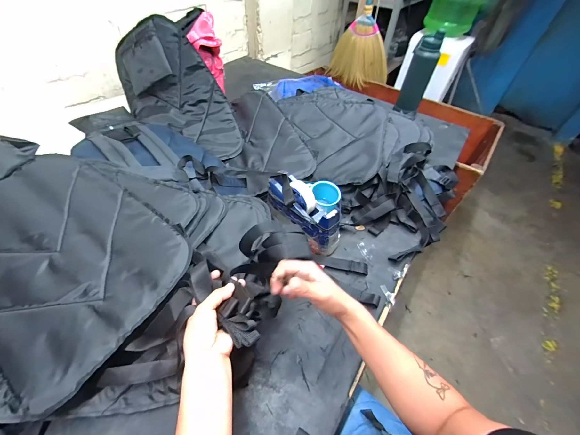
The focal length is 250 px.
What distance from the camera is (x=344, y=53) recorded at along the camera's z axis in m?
1.680

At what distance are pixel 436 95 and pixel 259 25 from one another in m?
1.164

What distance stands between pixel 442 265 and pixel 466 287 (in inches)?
6.51

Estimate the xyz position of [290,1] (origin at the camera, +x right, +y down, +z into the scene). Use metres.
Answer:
(0.004, -1.153, 1.333)

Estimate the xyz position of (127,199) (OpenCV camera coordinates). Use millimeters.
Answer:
(-311, -35, 480)

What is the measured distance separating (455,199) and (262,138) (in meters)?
1.035

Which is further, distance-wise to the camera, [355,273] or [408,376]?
[355,273]

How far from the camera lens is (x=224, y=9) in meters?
1.195

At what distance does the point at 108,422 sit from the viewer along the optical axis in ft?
1.252

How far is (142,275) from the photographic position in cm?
40.1

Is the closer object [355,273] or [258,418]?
[258,418]

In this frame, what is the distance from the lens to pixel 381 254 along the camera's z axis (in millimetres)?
602

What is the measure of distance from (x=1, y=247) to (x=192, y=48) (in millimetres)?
643

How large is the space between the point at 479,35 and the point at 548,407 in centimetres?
255.0

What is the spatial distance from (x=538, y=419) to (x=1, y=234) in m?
1.876

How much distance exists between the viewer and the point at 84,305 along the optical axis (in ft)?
1.274

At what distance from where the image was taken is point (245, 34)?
1.344 m

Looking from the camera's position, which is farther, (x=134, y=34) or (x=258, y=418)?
(x=134, y=34)

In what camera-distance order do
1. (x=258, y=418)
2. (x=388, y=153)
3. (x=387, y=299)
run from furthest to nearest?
(x=388, y=153)
(x=387, y=299)
(x=258, y=418)

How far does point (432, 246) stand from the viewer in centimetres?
157.9

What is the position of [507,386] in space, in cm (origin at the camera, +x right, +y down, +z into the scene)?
(97.0, 75.3, 111.4)

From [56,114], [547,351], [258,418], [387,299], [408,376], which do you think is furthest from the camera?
[547,351]

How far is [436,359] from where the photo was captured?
1215mm
